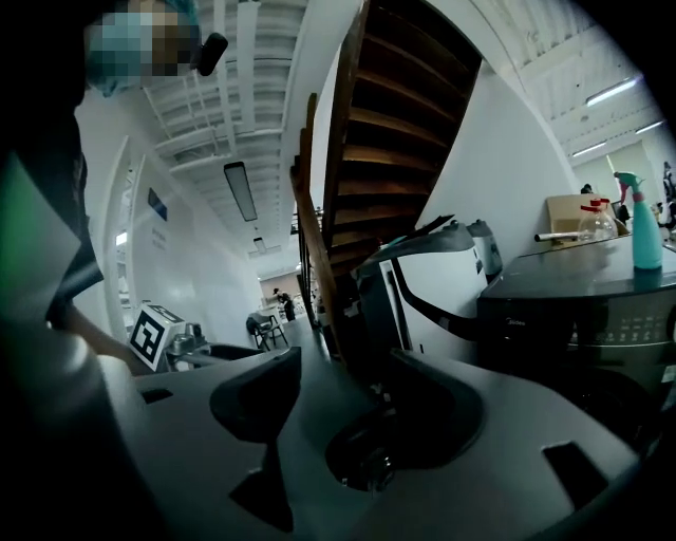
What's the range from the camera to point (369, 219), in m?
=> 1.567 m
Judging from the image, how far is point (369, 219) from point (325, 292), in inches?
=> 34.1 in
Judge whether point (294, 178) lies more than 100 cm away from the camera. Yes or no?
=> yes
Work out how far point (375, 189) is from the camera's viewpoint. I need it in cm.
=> 134.6 cm
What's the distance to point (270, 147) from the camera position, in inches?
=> 57.2 in
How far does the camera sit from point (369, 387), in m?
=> 1.336 m
